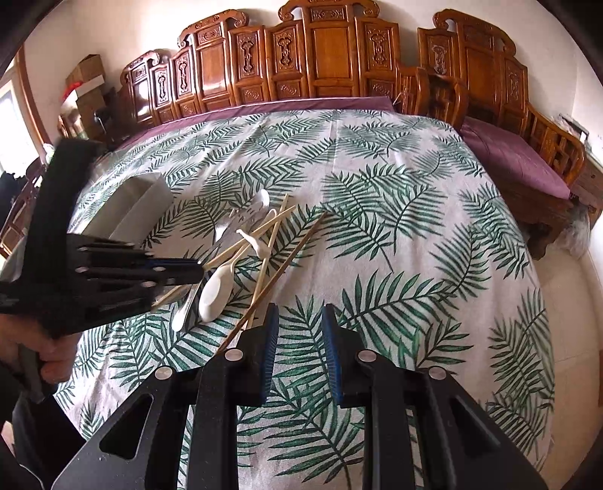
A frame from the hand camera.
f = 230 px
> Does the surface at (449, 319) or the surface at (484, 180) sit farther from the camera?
Farther: the surface at (484, 180)
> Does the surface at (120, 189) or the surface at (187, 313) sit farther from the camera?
Farther: the surface at (120, 189)
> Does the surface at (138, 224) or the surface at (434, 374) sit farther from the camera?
Farther: the surface at (138, 224)
